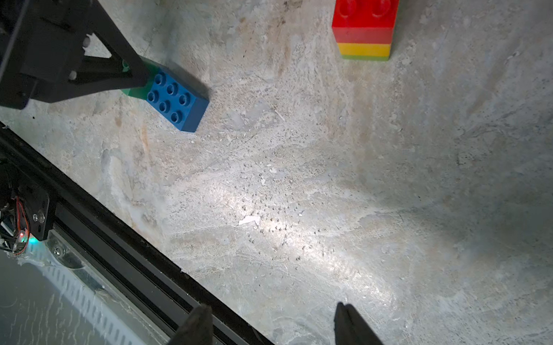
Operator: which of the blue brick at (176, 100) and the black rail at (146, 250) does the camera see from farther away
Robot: the black rail
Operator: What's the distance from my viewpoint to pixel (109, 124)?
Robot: 25.9 cm
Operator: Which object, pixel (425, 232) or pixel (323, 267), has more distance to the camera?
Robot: pixel (323, 267)
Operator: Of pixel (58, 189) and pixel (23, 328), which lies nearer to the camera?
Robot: pixel (58, 189)
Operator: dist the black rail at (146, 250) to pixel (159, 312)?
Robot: 6.3 cm
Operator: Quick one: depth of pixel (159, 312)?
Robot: 25.8 cm
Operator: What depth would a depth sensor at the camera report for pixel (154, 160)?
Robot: 24.4 cm
